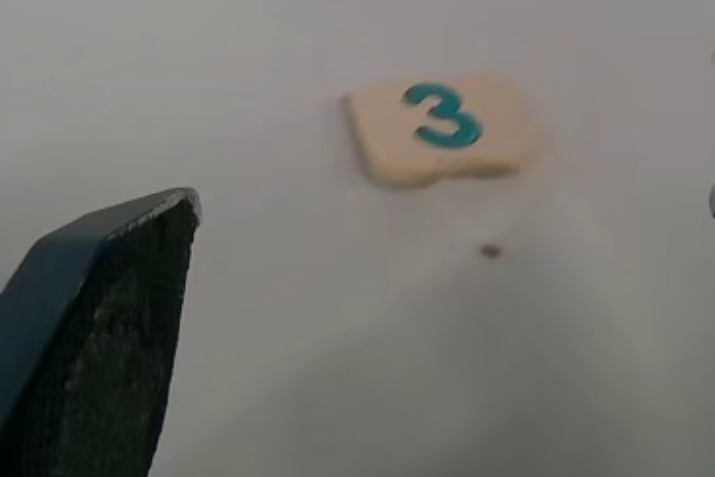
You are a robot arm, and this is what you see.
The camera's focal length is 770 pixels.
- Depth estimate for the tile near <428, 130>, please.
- 6.3in
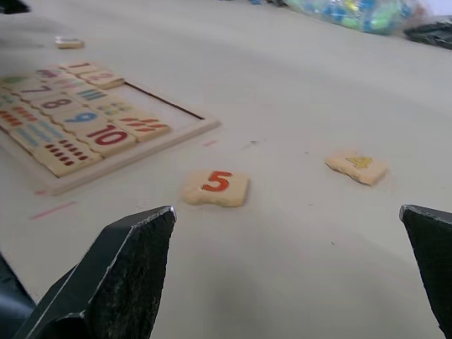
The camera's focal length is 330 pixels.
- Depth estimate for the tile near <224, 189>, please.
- 7.4in
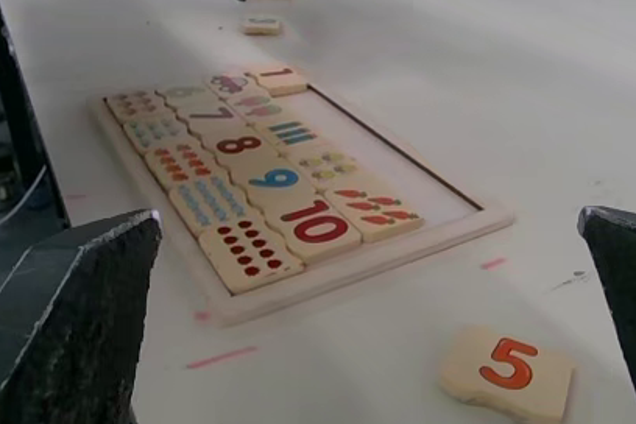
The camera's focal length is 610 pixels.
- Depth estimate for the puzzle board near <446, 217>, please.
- 10.0in
